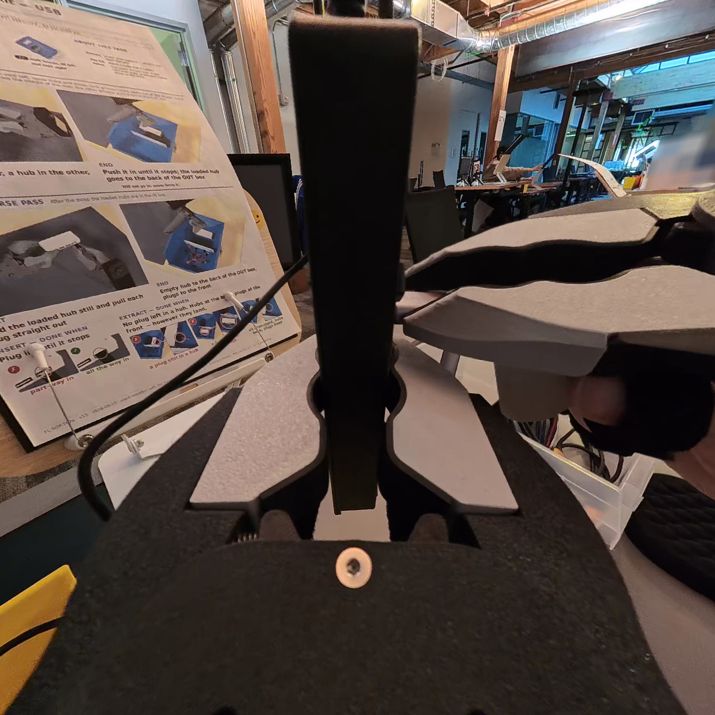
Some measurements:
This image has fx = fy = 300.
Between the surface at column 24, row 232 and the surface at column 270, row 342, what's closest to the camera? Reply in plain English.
The surface at column 24, row 232.
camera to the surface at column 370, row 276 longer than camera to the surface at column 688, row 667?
No
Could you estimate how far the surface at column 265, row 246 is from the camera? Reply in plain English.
Maybe 40.4 cm.
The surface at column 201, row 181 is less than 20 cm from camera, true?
No
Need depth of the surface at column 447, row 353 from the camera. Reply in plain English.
It's 48.2 cm away.
